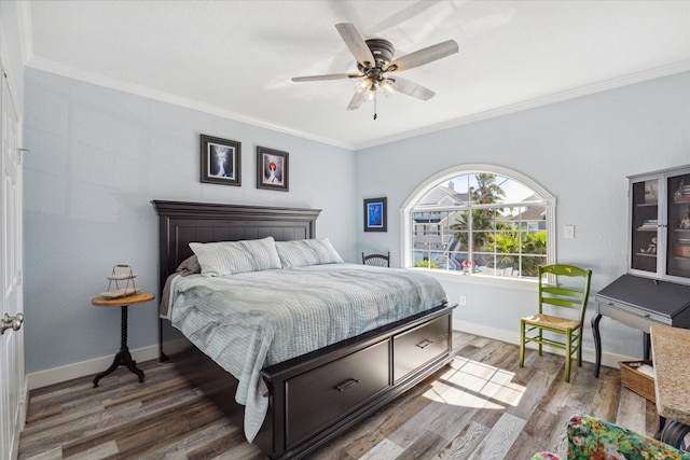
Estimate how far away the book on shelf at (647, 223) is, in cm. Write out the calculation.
Edges: (639, 227), (657, 226)
True span ≈ 15.0 cm
Apparent span = √((657 − 639)² + (227 − 226)²) = 18 px
Focal length ≈ 320 px
Depth = focal length × true span / apparent span = 320 × 15.0 / 18 = 266.7 cm
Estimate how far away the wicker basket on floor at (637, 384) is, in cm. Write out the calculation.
Edges: (642, 361), (642, 397)
True span ≈ 28.1 cm
Apparent span = 397 − 361 = 36 px
Depth = focal length × true span / apparent span = 320 × 28.1 / 36 = 249.8 cm
